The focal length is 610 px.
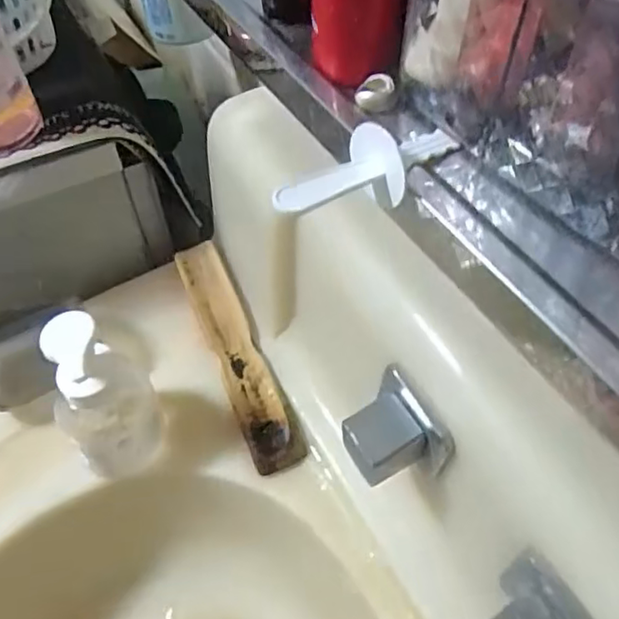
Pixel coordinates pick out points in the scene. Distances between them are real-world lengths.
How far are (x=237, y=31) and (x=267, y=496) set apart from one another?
13.95 inches

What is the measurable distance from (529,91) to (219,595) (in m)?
0.539

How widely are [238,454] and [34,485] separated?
0.519ft

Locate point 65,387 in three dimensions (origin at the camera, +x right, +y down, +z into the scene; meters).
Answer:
(-0.163, 0.050, 0.417)

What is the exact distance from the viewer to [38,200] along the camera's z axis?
481mm

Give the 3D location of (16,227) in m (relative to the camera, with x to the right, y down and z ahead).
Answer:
(-0.242, -0.069, 0.495)

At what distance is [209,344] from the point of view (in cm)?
53.7

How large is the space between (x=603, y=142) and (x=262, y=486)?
0.397 metres

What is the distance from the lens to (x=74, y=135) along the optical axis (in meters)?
0.462

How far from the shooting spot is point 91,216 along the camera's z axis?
0.519 metres

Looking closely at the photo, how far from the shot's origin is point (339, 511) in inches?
19.26

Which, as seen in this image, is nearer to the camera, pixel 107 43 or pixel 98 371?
pixel 98 371

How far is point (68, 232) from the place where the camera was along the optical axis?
522 mm

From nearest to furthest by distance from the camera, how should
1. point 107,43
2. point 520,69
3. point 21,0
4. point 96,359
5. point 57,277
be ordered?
point 520,69, point 96,359, point 21,0, point 57,277, point 107,43

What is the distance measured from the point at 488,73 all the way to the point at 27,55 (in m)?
0.480

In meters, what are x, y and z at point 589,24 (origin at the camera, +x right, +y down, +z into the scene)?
(0.072, -0.073, 0.149)

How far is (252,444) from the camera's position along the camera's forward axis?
50.0cm

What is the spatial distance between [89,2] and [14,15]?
289mm

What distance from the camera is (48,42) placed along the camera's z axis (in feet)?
1.710

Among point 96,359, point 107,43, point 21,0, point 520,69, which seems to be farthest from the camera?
point 107,43

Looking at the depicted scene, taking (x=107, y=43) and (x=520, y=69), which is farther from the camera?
(x=107, y=43)

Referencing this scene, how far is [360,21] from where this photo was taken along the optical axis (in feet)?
0.866
